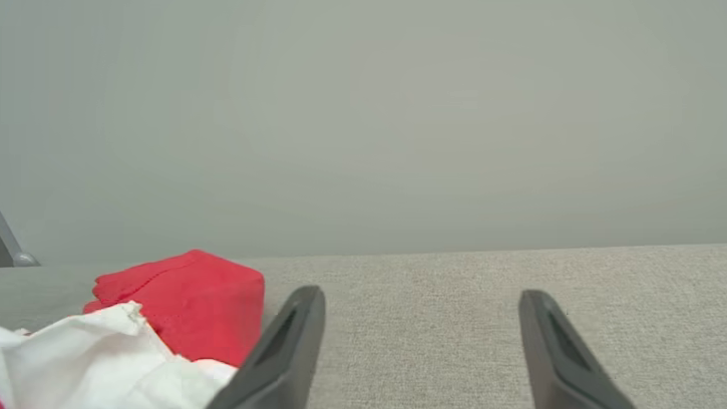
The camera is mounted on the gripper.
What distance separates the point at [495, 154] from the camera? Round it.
0.56 m or so.

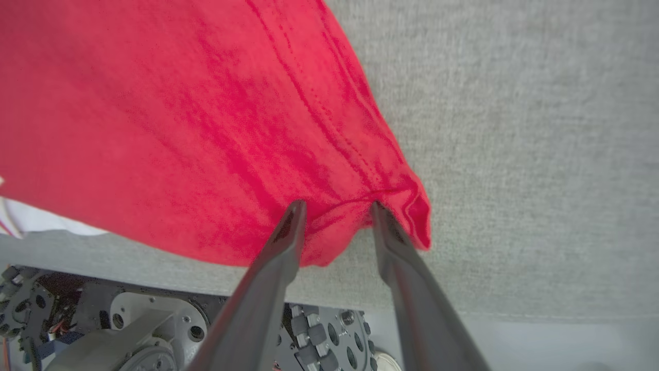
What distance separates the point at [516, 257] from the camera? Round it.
0.11 m or so.

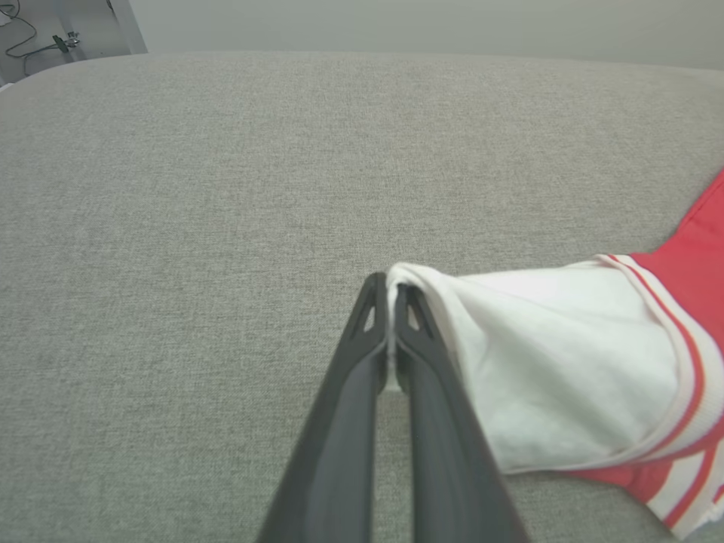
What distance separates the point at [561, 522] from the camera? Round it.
0.13 m or so.

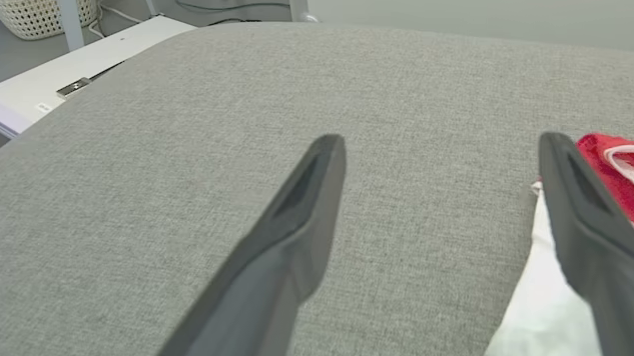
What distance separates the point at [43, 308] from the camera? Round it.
0.24 m or so.

